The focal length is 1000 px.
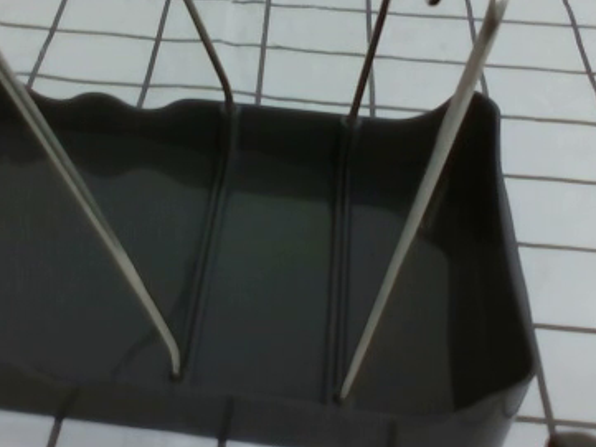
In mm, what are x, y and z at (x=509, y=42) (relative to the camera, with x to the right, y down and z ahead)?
(99, -86, 487)

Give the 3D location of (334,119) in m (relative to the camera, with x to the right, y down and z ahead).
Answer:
(0.014, -0.040, 0.388)

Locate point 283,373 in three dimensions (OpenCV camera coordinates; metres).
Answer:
(-0.005, 0.048, 0.319)

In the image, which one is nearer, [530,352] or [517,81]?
[530,352]

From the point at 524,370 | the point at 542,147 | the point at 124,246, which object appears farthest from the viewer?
the point at 542,147

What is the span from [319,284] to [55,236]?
0.10 m

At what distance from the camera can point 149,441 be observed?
11.66 inches

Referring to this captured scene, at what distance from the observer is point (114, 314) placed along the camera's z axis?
1.081 feet

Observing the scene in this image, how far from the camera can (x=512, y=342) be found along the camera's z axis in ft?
1.04

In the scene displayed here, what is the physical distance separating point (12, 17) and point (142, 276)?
0.587 feet

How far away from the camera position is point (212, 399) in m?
0.29

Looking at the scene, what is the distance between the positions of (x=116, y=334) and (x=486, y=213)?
0.458 feet

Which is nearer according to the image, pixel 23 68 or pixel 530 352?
pixel 530 352

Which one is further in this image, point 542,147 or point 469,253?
point 542,147

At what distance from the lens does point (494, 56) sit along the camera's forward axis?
47.7cm

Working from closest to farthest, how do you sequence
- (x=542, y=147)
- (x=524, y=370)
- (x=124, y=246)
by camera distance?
(x=524, y=370)
(x=124, y=246)
(x=542, y=147)

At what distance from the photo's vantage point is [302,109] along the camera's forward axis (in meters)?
0.43

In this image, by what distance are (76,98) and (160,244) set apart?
0.263 ft

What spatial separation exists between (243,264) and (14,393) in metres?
0.10

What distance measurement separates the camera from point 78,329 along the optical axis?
323 mm

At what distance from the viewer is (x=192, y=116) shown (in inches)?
15.39

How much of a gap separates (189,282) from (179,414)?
6.1 cm

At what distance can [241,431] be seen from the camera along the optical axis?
11.71 inches
